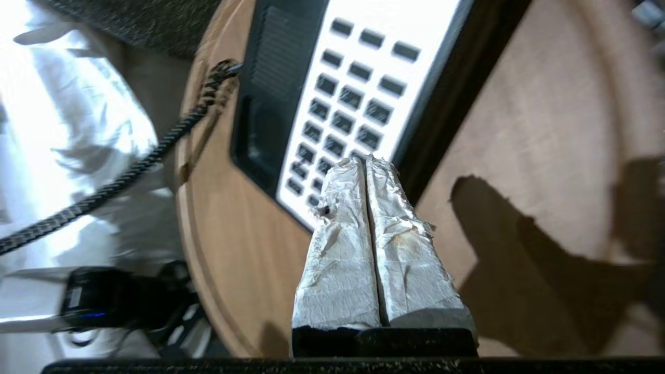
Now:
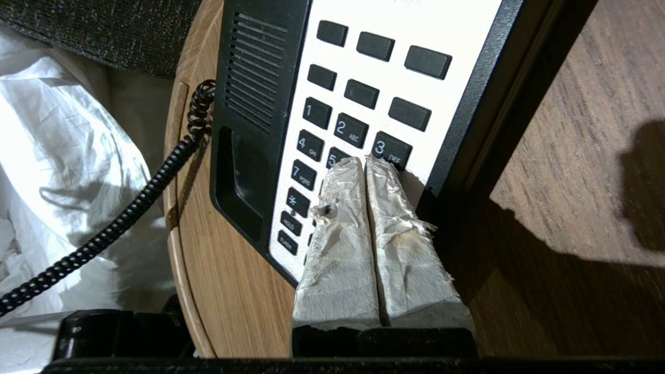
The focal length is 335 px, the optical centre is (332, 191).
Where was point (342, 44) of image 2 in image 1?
[348, 36]
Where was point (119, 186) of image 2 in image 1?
[128, 154]
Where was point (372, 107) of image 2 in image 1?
[367, 80]
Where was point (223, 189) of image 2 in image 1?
[240, 147]
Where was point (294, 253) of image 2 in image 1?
[299, 195]
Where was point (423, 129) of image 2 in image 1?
[401, 96]
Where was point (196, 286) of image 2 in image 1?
[203, 239]
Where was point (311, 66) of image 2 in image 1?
[326, 50]
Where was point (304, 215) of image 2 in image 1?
[310, 162]
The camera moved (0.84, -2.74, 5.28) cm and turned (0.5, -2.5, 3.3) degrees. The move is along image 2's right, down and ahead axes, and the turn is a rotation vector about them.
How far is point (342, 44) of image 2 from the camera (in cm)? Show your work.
Match in image 1: (348, 36)
Lens distortion: small
Corrected for the turn = (348, 36) rotated by (-0.5, 2.5, -3.3) degrees = (354, 38)
Disparity in x = 354 - 342 = 12 px
Pixels from centre = 354 - 332 = 22 px
Depth = (focal length * move right - pixels from centre * move ahead) / disparity = (335 * 0.84 - 22 * 5.28) / 12 = (281.4 - 116.16) / 12 = 165.24 / 12 = 13.8 cm
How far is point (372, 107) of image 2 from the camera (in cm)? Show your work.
Match in image 1: (367, 80)
Lens distortion: small
Corrected for the turn = (367, 80) rotated by (-0.5, 2.5, -3.3) degrees = (375, 80)
Disparity in y = 80 - 107 = -27 px
Pixels from centre = 80 - 191 = -111 px
Depth = (focal length * move down - pixels from centre * move ahead) / disparity = (335 * (-2.74) - (-111) * 5.28) / (-27) = (-917.9 - (-586.08)) / (-27) = -331.82 / (-27) = 12.3 cm
